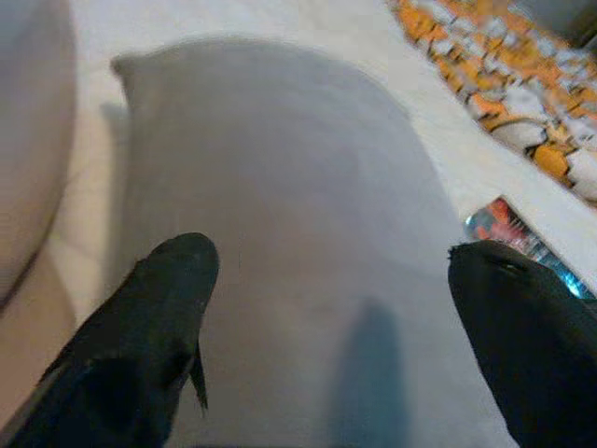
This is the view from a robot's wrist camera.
What's the spatial distance between the pillow at pixel [298, 216] and the surface at [525, 242]?
1: 24.6 cm 2: 39.9 cm
Answer: 2
Give the depth of the pillow at pixel [298, 216] relative to the camera.
1: 80.7 cm 2: 17.1 cm 3: 7.9 cm 4: 37.2 cm
Answer: 2
Say the depth of the surface at [323, 399].
1: 20.8 cm 2: 6.7 cm 3: 11.8 cm
Answer: 3
